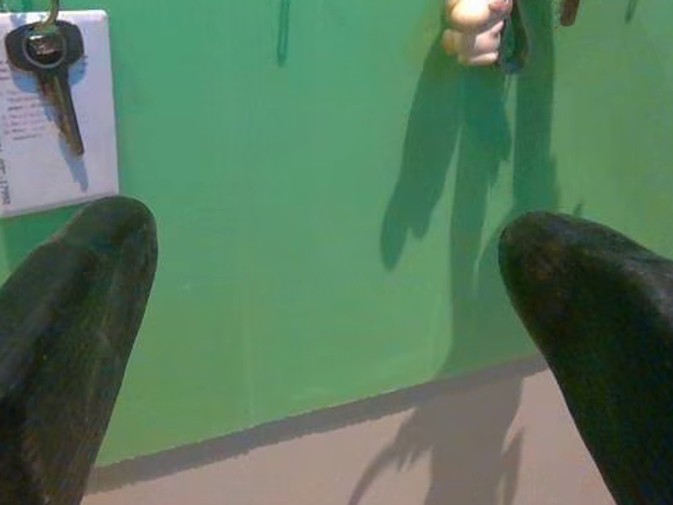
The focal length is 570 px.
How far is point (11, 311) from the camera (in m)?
0.064
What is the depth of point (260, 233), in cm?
29.8
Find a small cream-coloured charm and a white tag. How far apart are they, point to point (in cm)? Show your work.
Small cream-coloured charm: at (479, 0), depth: about 23.3 cm
White tag: at (35, 175), depth: about 23.7 cm
Offset across the image: about 19.8 cm
Depth offset = 23.7 - 23.3 = 0.4 cm
Total distance = sqrt(offset across the image^2 + depth offset^2) = sqrt(19.8^2 + 0.4^2) = 19.8 cm
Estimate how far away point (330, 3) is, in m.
0.248
